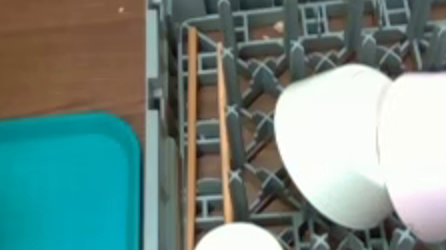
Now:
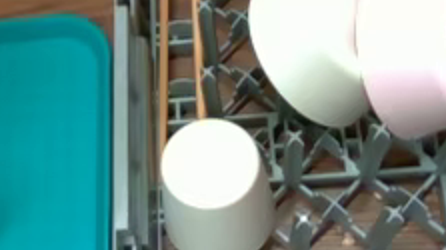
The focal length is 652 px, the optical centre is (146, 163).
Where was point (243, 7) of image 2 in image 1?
[268, 109]
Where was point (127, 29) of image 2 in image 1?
[157, 131]
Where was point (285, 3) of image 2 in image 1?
[310, 107]
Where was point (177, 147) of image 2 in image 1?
[206, 248]
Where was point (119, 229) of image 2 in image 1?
out of view
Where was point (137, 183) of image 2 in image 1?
out of view
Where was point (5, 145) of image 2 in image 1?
[36, 237]
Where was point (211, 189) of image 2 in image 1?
out of view
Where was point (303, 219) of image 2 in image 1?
out of view
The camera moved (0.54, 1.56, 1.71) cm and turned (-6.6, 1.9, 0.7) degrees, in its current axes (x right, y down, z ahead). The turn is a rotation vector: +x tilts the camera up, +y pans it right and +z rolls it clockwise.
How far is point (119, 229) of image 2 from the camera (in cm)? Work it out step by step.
Match in image 1: out of view, so can't triangulate
Estimated depth ≈ 39.2 cm
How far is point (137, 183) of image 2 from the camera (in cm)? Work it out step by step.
Match in image 1: out of view, so can't triangulate
Estimated depth ≈ 42.8 cm
